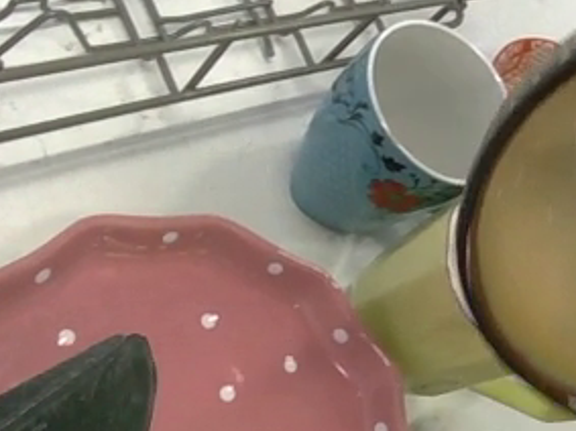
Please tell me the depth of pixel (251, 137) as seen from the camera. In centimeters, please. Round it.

47 centimeters

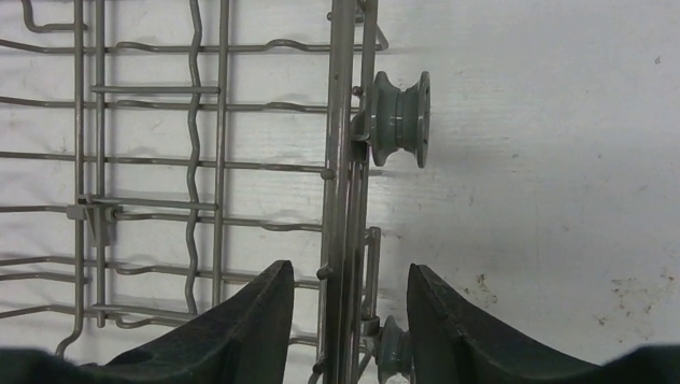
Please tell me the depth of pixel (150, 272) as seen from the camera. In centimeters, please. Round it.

25 centimeters

